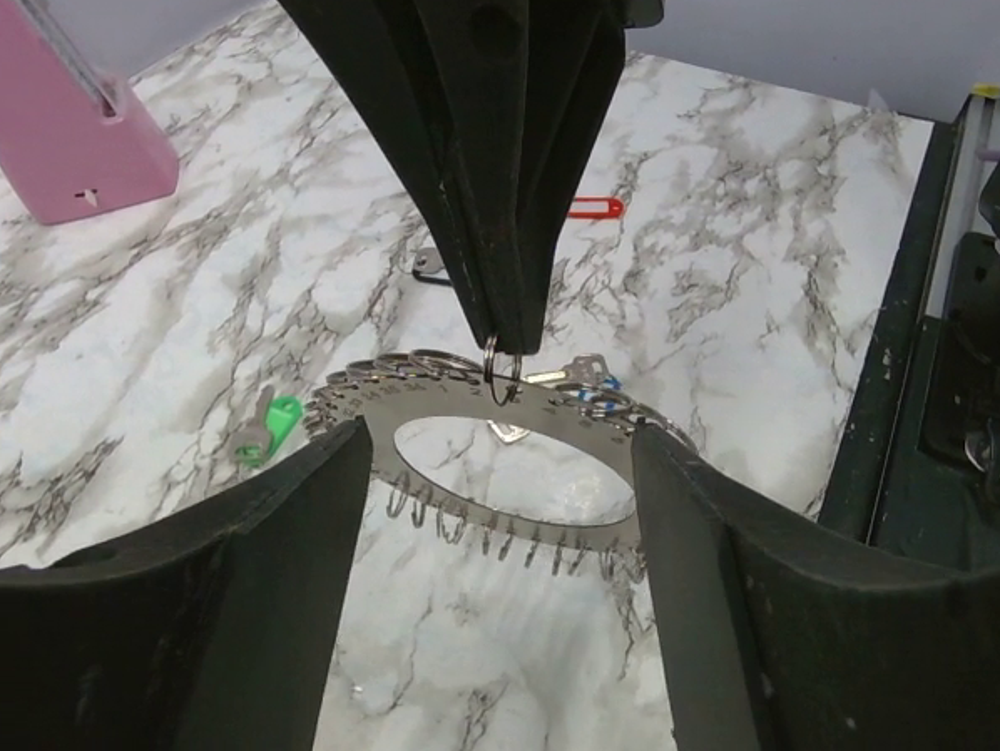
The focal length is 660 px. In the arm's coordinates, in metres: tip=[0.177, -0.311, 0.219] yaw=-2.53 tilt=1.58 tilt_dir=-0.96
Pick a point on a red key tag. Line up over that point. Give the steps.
Red key tag: at (596, 208)
Where the gripper would land: (531, 677)
Gap right in the picture ≈ 0.052 m
Gap up in the picture ≈ 0.329 m
Picture right, in the arm's axes = (cos(yaw), sin(yaw)) = (cos(-2.53), sin(-2.53)) = (-0.819, -0.574)
Picture up, in the arm's axes = (-sin(yaw), cos(yaw)) = (0.574, -0.819)
Move = gap right × picture right + gap up × picture up = 0.052 × (-0.819, -0.574) + 0.329 × (0.574, -0.819) = (0.146, -0.299) m
Target = tip + move = (0.177, -0.311) + (0.146, -0.299) = (0.323, -0.610) m
Length of the move = √(0.146² + (-0.299)²) = 0.333 m
Lined up before moving (within 0.02 m)? 0.333 ≥ 0.02, so no
